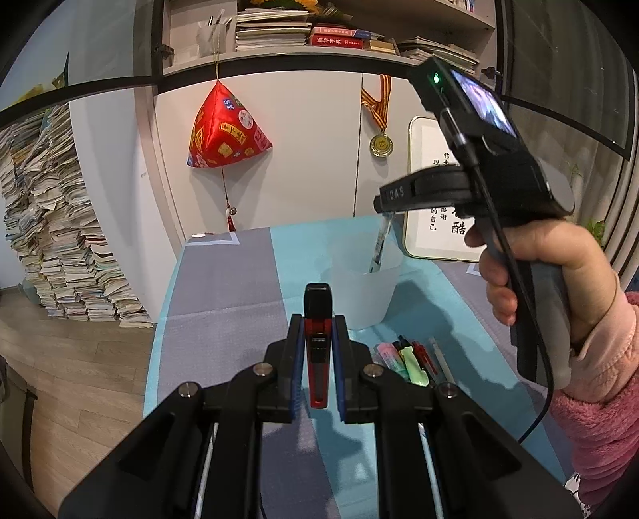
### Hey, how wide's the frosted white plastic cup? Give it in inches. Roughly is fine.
about 3 inches

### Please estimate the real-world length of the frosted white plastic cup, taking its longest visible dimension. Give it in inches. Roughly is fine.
about 4 inches

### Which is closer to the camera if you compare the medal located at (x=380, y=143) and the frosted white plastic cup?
the frosted white plastic cup

